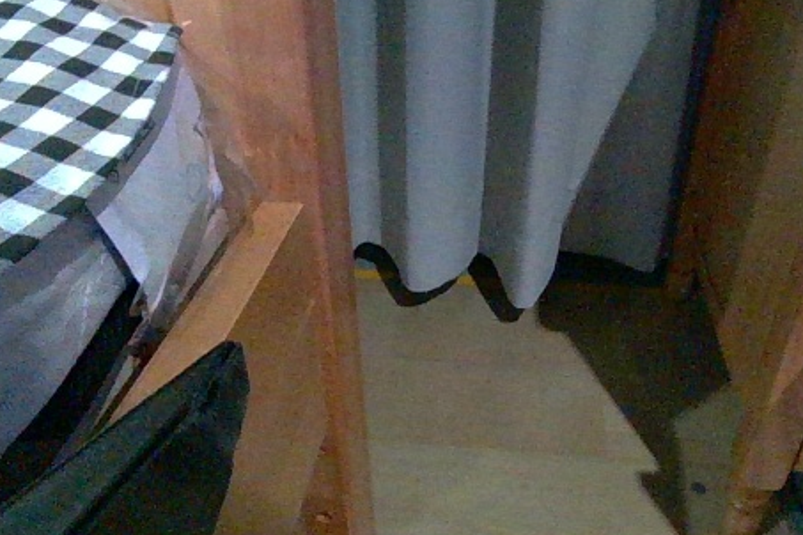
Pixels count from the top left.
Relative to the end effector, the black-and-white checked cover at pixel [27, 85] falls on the left.
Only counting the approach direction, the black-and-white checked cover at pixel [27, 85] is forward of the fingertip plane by 0.177 meters.
